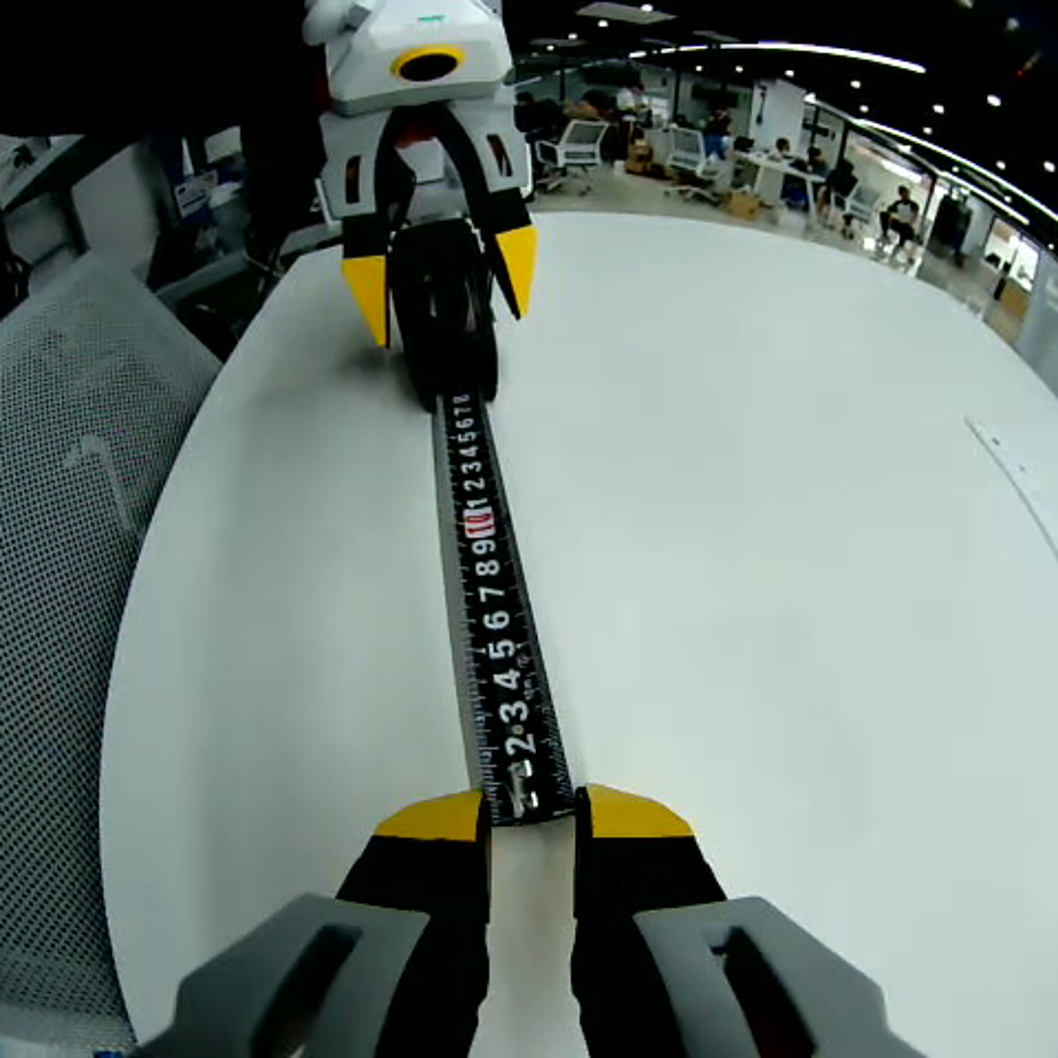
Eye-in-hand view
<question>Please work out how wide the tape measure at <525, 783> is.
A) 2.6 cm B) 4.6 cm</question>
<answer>A)</answer>
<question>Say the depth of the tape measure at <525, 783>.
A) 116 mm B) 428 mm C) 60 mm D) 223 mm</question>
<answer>A)</answer>
